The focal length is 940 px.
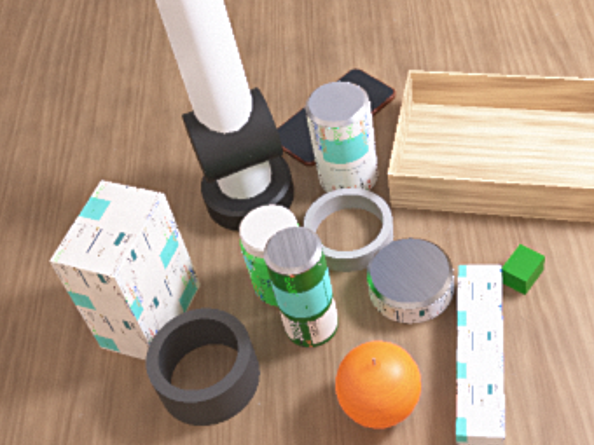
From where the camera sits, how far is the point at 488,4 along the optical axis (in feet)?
3.945

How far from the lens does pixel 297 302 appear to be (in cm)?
86.2

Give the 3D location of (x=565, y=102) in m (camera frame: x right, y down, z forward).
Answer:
(0.304, -0.137, 1.054)

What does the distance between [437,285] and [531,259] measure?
0.100 metres

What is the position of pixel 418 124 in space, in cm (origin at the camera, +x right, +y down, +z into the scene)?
(14.1, -11.4, 108.7)

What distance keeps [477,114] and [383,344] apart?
35.9 cm

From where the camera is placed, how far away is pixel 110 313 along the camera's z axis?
2.918 feet

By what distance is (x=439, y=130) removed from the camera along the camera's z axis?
3.532 ft

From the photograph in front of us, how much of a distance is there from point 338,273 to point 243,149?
0.530 feet

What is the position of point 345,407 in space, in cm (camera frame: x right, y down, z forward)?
(4.3, 16.3, 84.0)

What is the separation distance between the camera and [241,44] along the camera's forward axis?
1224 mm

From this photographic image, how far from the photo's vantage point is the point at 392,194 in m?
1.005

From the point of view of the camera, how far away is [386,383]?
0.819m

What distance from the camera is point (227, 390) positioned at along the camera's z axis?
2.829 ft

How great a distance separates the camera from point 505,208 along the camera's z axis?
0.983 metres
